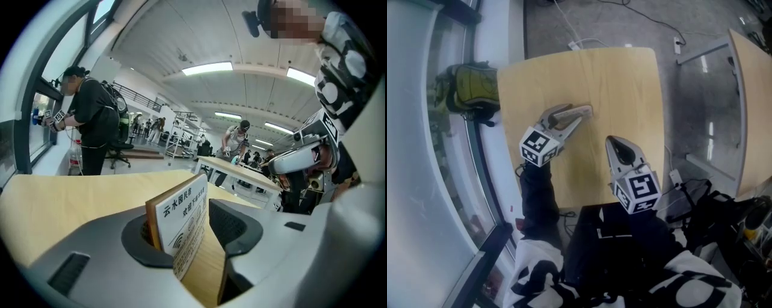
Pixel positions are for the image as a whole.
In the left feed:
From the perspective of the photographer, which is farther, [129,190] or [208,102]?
[208,102]

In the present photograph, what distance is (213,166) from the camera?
3.261 feet

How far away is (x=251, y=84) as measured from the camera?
1740 millimetres

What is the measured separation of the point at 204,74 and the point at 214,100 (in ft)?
4.589

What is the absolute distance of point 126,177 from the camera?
0.212 m

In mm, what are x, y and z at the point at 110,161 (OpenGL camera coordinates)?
(-1747, -102, -1582)

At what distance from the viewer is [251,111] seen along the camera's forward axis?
111.24 inches

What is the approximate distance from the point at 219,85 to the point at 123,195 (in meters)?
3.227

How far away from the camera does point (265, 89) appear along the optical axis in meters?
1.660

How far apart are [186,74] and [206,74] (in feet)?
2.055

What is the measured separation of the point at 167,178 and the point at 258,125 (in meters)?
5.206

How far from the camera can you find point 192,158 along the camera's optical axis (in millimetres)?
5074

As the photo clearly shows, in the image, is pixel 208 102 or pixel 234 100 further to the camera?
pixel 208 102

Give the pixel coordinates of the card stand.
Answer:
(182, 222)

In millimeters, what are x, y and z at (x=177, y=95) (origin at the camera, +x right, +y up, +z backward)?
(-582, 2592, -3428)

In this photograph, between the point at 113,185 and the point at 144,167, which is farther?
the point at 144,167

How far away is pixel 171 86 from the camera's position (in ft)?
9.539

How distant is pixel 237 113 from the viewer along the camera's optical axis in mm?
3455
